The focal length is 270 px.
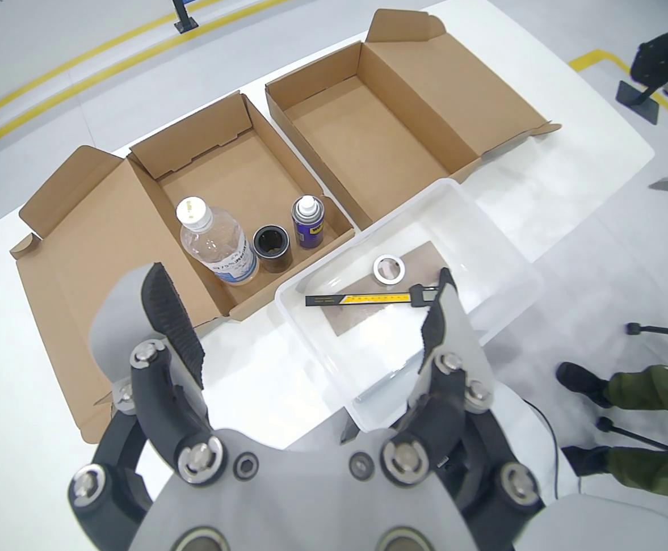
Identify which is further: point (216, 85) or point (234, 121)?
point (216, 85)

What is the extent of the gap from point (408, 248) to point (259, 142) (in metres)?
0.330

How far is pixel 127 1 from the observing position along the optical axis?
1.418 m

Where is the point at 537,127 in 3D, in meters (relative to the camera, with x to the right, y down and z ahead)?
(0.409, -0.296, 0.548)

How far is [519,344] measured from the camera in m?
1.176

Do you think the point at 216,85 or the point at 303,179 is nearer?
the point at 303,179

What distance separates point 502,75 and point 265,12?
2039 mm

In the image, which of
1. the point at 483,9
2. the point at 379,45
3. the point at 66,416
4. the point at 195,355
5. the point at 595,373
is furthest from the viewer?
the point at 595,373

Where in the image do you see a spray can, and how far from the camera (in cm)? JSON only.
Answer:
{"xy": [308, 222], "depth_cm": 35.2}

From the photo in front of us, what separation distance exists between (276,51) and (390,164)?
70.47 inches

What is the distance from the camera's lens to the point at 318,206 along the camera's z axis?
35.1cm

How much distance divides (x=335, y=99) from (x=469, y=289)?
436 mm

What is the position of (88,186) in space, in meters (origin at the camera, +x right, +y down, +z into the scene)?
(-0.389, -0.141, 0.387)

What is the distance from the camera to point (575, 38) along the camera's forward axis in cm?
194.1

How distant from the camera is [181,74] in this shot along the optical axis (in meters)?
1.571

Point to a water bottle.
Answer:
(218, 246)

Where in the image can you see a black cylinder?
[274, 248]

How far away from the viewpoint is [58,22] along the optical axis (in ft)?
4.146

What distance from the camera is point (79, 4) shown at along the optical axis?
126.3 centimetres

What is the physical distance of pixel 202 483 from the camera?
0.053 meters
